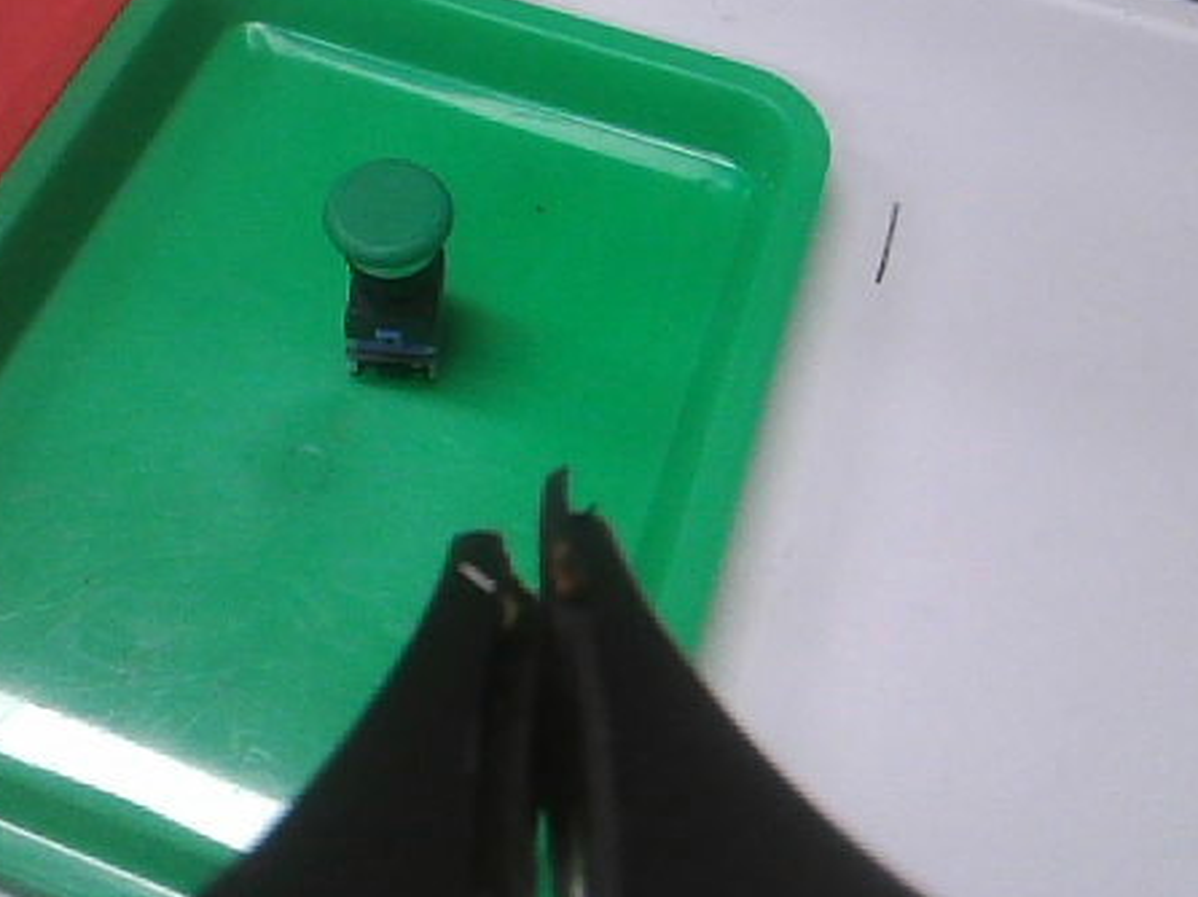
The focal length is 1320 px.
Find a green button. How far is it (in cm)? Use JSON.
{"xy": [390, 208], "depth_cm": 38.3}
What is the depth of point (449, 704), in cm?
8.3
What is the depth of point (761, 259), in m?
0.44
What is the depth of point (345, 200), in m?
0.38
